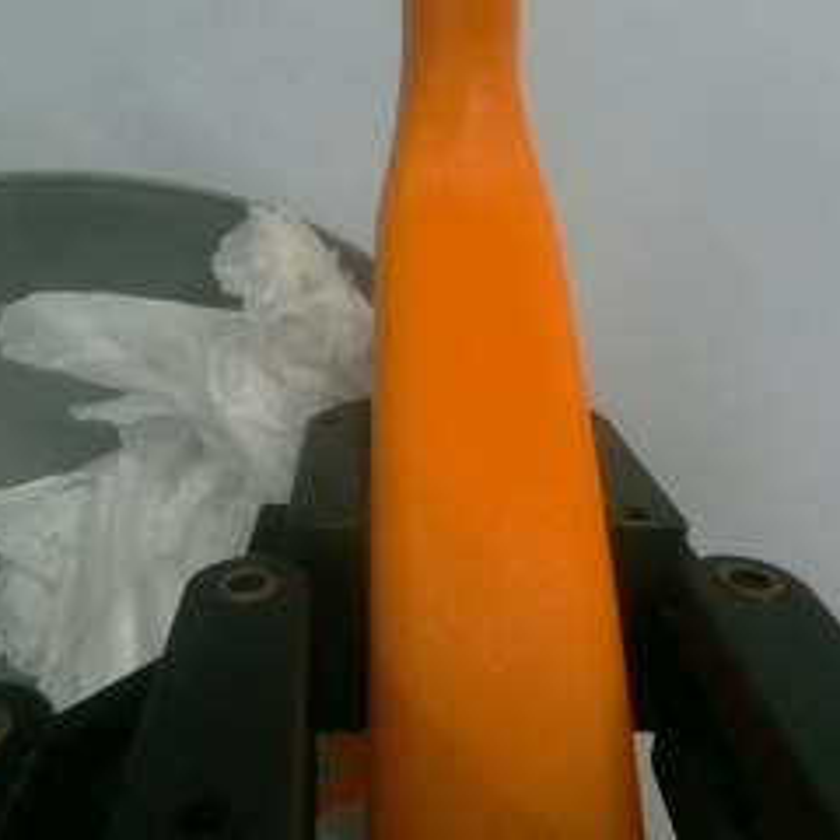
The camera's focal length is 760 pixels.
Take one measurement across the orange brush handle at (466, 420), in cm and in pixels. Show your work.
True span ≈ 2.3 cm
Opposite edges: (376, 420), (586, 420)
Span in pixels = 586 - 376 = 210 px
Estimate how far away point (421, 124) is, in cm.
10.4
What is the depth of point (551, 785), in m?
0.06
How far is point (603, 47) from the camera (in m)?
0.22
